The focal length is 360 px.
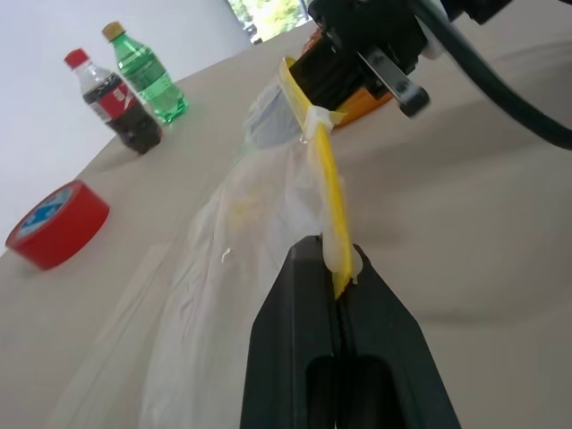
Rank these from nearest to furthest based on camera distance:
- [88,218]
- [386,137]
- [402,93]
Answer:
[402,93], [386,137], [88,218]

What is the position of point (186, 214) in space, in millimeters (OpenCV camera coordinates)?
(-95, 0, 340)

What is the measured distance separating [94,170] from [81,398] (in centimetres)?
47.0

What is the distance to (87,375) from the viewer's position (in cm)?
24.5

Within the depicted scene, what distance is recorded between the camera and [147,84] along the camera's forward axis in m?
0.54

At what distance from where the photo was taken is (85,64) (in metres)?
0.47

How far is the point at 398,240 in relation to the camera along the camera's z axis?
19.3 cm

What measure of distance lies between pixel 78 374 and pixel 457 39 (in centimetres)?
30.5

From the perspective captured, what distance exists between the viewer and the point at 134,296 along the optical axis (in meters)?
0.28

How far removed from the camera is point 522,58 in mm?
248

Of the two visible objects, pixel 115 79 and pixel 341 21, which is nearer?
pixel 341 21

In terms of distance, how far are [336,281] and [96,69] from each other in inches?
20.75

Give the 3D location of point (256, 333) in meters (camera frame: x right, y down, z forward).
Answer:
(-0.005, 0.022, 0.065)

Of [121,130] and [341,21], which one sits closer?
[341,21]

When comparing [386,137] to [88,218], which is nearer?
[386,137]

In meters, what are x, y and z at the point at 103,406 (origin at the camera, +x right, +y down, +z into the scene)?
(-0.114, 0.120, 0.216)

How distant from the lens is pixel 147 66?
1.734ft

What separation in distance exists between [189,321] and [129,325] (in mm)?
74

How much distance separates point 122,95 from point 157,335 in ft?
1.25

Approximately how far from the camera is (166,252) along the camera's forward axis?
30.8 centimetres

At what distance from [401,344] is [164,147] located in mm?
516

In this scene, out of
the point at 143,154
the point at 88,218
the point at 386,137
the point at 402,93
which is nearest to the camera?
the point at 402,93

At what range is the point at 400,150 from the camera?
0.810 ft
